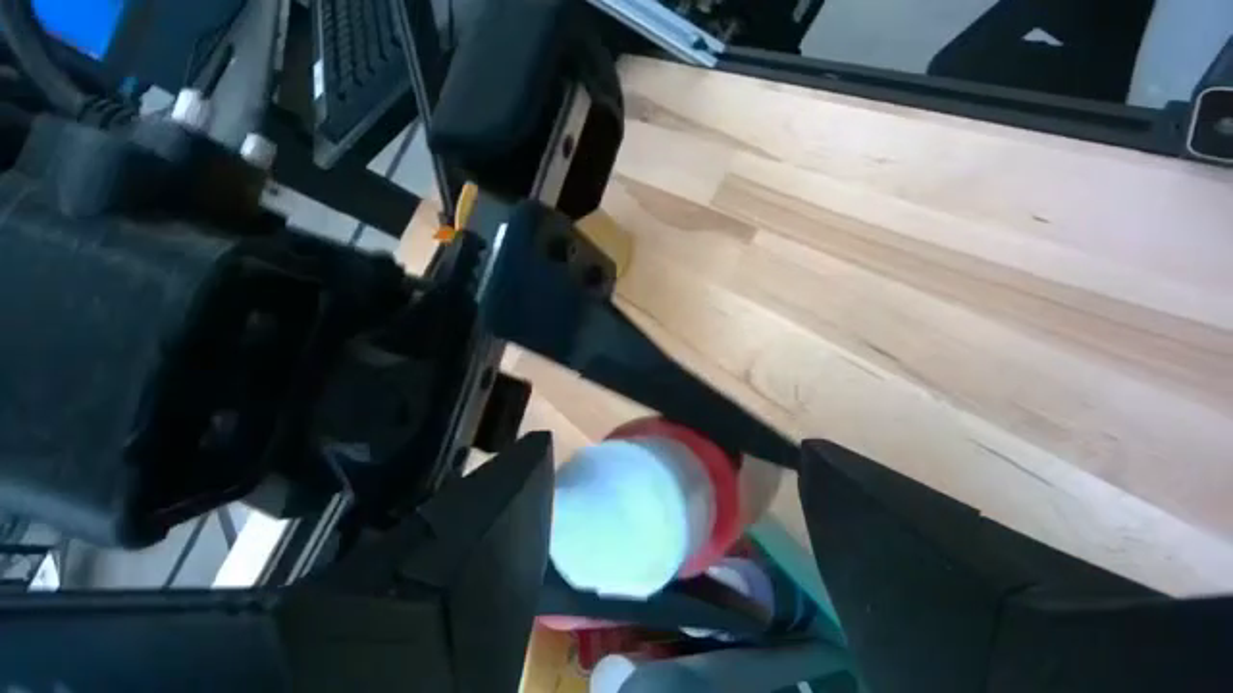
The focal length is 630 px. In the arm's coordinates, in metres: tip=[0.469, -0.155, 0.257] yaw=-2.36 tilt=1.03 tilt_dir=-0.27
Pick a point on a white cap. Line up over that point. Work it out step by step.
White cap: at (619, 518)
Where the gripper would land: (679, 461)
Gap right in the picture ≈ -0.009 m
Gap up in the picture ≈ -0.009 m
Picture right, in the arm's axes = (cos(yaw), sin(yaw)) = (cos(-2.36), sin(-2.36)) = (-0.710, -0.704)
Picture up, in the arm's axes = (-sin(yaw), cos(yaw)) = (0.704, -0.710)
Move = gap right · picture right + gap up · picture up = -0.009 · (-0.710, -0.704) + (-0.009) · (0.704, -0.710) = (0.000, 0.013) m
Target = tip + move = (0.469, -0.155) + (0.000, 0.013) = (0.469, -0.142) m
Length of the move = √(0.000² + 0.013²) = 0.013 m
Lined up already (within 0.02 m)? 0.013 < 0.02, so yes
